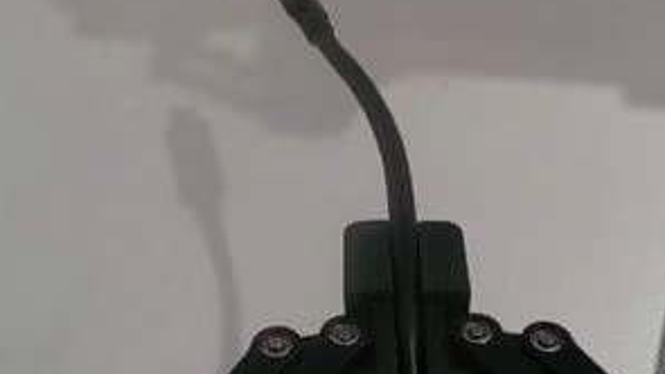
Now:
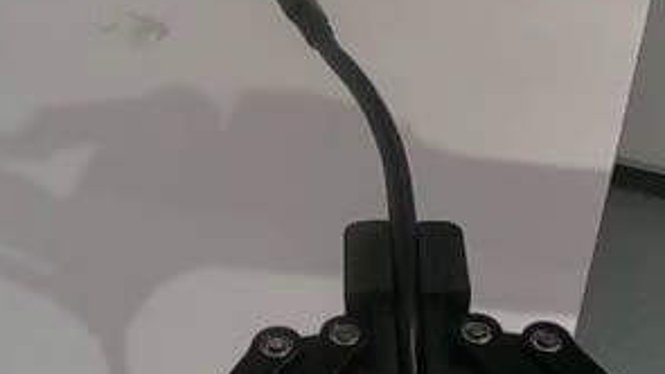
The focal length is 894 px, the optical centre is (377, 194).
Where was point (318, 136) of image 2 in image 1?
[374, 22]
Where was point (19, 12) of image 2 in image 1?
out of view
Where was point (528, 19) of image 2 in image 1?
out of view
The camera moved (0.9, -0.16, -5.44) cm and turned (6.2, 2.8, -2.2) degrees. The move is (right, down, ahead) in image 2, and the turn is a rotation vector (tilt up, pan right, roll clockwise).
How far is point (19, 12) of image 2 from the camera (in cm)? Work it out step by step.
Match in image 1: out of view, so can't triangulate
Depth by eye ≈ 37.9 cm
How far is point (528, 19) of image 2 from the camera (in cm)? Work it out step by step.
Match in image 1: out of view, so can't triangulate
Depth by eye ≈ 39.3 cm
